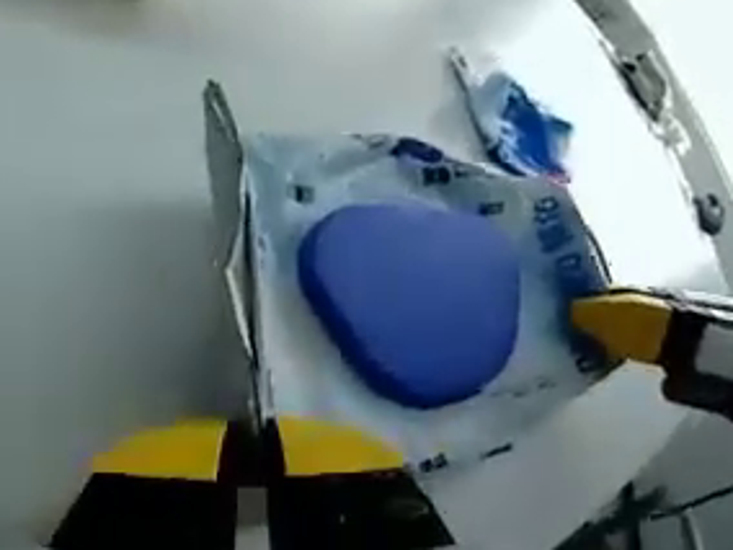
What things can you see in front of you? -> A rounded pad-like object, a printed wrapper, a crumpled packet-like piece and gripper tips.
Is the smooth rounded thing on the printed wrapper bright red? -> No, it's blue.
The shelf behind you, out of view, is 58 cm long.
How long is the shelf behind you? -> 58 cm
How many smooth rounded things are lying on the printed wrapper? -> There is one.
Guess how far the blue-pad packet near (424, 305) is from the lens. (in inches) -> It's roughly 7.9 inches from the lens.
